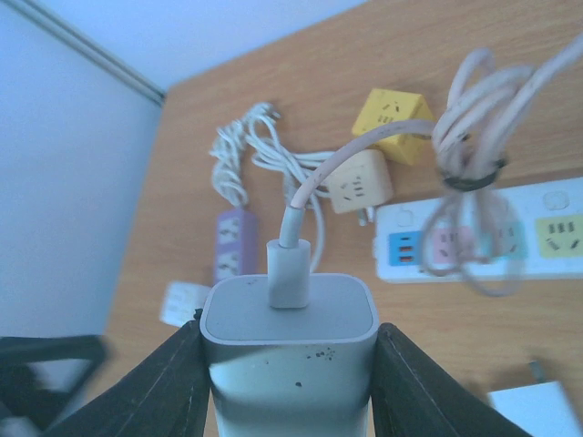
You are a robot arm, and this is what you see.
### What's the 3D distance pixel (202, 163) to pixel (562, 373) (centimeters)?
approx. 55.3 cm

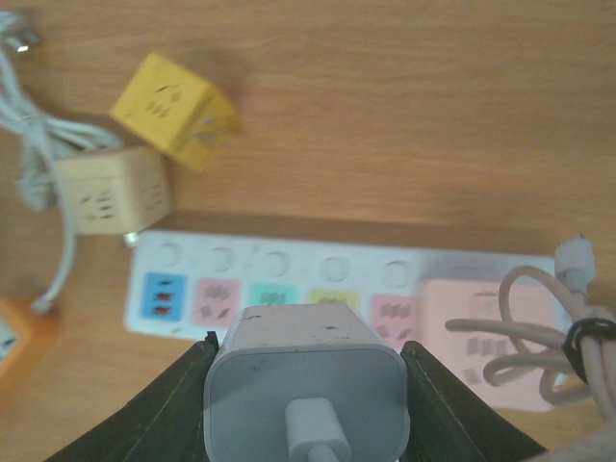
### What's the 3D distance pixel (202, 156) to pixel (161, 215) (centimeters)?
approx. 5.7 cm

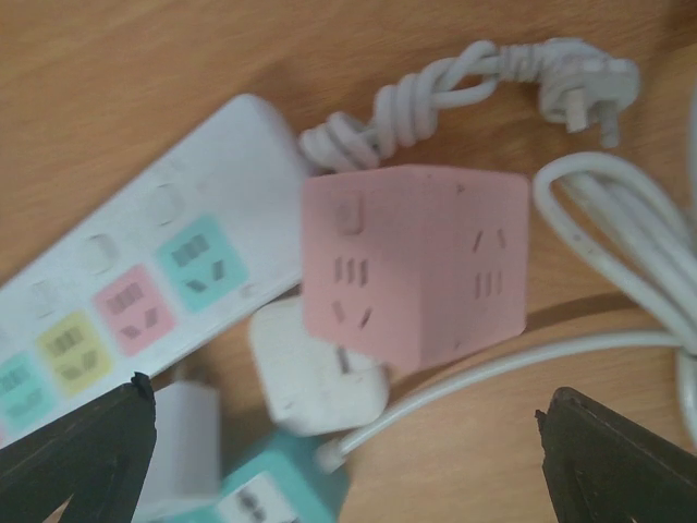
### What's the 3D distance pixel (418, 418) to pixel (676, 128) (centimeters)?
approx. 16.6 cm

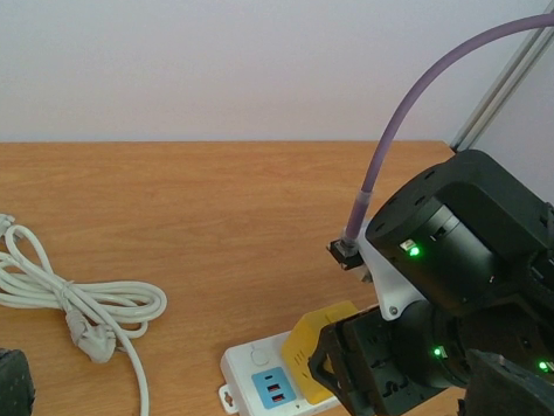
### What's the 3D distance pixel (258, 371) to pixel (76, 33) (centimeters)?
approx. 42.5 cm

